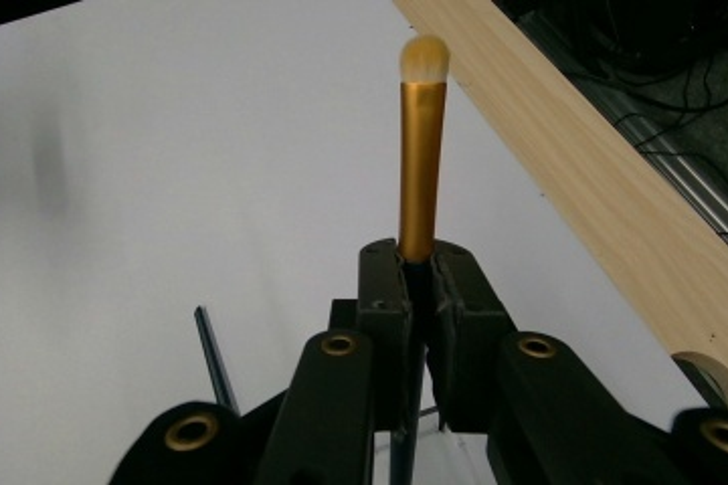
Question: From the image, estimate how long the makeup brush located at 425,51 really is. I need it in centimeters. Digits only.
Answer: 4.6

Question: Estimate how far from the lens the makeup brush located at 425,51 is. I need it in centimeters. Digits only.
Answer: 7.9

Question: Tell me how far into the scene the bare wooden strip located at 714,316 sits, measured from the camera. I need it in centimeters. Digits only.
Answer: 29.2

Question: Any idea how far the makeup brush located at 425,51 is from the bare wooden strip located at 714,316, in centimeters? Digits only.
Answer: 31.9

